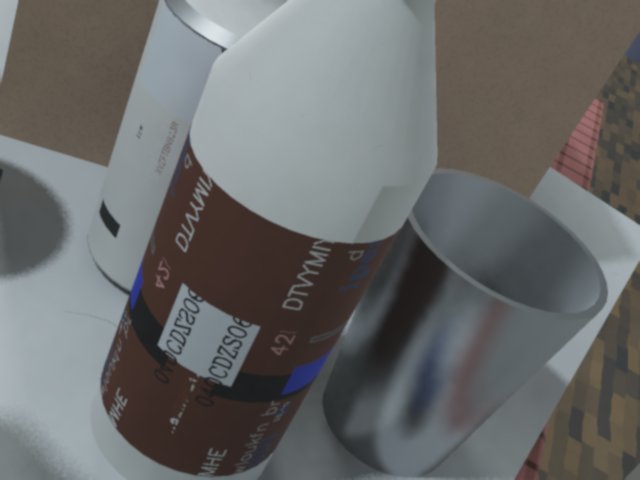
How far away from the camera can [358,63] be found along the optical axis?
202 millimetres

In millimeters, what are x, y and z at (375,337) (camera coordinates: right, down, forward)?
(20, 35, 298)

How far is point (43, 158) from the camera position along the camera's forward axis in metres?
0.39

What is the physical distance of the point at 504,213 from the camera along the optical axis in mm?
329

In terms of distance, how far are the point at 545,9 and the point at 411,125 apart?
0.19 metres

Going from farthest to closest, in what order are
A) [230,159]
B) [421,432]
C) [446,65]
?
[446,65] → [421,432] → [230,159]

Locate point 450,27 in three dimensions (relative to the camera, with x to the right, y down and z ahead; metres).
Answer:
(0.058, -0.095, 0.376)

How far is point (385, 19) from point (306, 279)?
0.07 metres

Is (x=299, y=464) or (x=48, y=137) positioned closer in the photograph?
(x=299, y=464)

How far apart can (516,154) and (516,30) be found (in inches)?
2.58

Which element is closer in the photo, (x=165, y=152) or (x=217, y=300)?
(x=217, y=300)

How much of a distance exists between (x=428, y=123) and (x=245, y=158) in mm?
49

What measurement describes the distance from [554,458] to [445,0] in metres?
1.52

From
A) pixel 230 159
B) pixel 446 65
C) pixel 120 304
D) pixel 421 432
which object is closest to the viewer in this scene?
pixel 230 159

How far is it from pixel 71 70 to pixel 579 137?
0.47 m

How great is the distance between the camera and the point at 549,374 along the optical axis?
42.0 cm

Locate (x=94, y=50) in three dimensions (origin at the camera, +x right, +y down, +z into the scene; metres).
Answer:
(-0.100, -0.084, 0.373)

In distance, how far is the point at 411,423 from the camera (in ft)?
1.00

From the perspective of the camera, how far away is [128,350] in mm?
261

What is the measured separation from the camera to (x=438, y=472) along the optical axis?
336 mm

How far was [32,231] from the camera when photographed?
1.156ft

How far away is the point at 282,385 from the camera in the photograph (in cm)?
25.3
